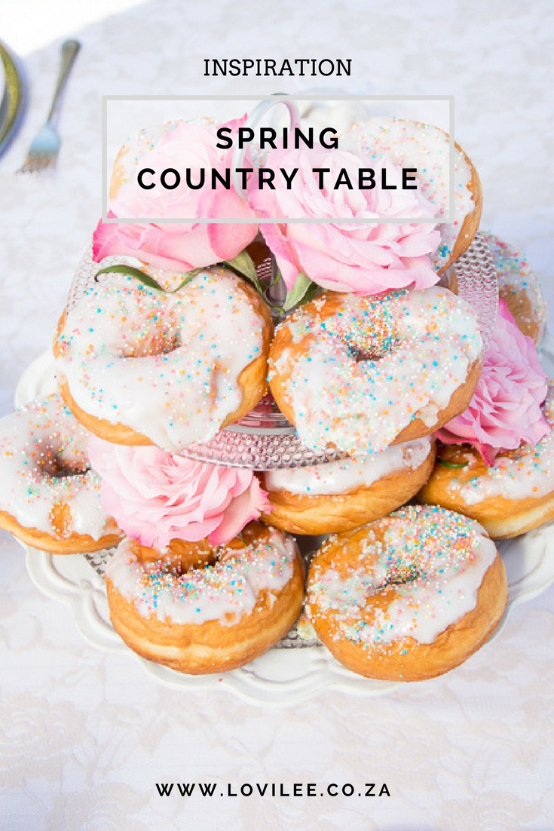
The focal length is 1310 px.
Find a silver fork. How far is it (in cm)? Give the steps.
Pixel: (48, 132)
Opposite edges: (35, 172), (73, 41)
Size in pixels = sqrt((73 - 35)**2 + (172 - 41)**2) = 136 px
Physical size ~ 10.9 cm
Distance = focal length * physical size / size in pixels = 1310 * 10.9 / 136 = 105.0 cm
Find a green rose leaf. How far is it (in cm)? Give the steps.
Pixel: (145, 277)
Opposite edges: (97, 271), (189, 282)
Size in pixels = sqrt((189 - 97)**2 + (282 - 271)**2) = 93 px
Physical size ~ 4.1 cm
Distance = focal length * physical size / size in pixels = 1310 * 4.1 / 93 = 57.8 cm
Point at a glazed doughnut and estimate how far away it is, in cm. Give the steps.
Pixel: (163, 357)
Opposite edges: (59, 375), (270, 337)
Size in pixels = sqrt((270 - 59)**2 + (375 - 337)**2) = 214 px
Physical size ~ 9.3 cm
Distance = focal length * physical size / size in pixels = 1310 * 9.3 / 214 = 56.9 cm
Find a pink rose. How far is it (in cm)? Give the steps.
Pixel: (352, 241)
Opposite edges: (251, 181), (437, 276)
Size in pixels = sqrt((437 - 251)**2 + (276 - 181)**2) = 209 px
Physical size ~ 8.9 cm
Distance = focal length * physical size / size in pixels = 1310 * 8.9 / 209 = 55.8 cm
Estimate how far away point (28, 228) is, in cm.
97.2
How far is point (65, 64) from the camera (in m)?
1.116
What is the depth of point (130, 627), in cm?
64.1
